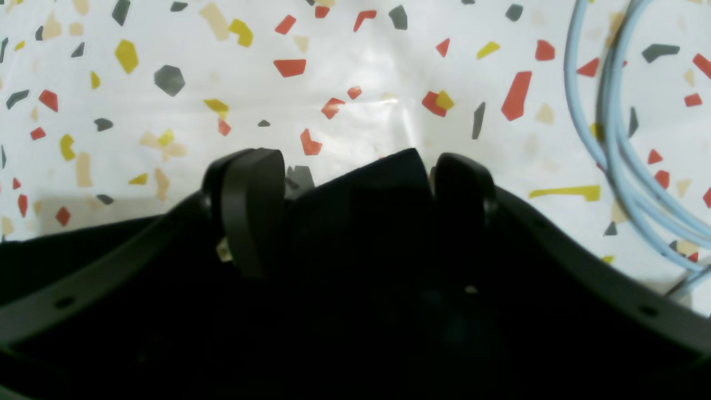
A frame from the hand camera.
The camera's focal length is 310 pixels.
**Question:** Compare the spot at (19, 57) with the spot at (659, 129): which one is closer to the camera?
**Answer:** The spot at (659, 129)

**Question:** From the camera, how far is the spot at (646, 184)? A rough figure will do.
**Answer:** 13 centimeters

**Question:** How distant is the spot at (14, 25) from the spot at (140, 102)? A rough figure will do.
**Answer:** 8 centimeters

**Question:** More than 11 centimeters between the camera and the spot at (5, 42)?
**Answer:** Yes

